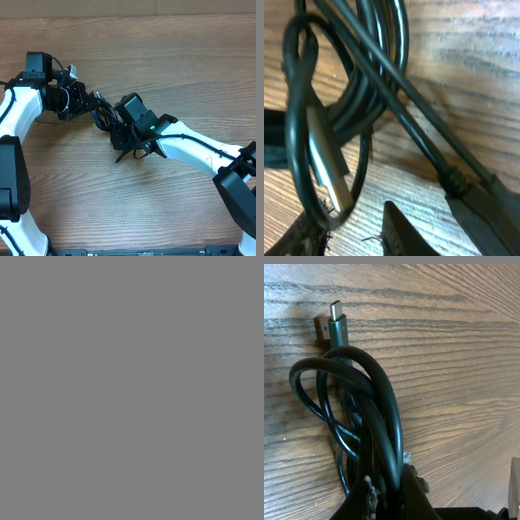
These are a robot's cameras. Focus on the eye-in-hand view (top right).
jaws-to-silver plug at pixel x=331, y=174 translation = 0.007 m to the left / 0.032 m up / 0.019 m back.
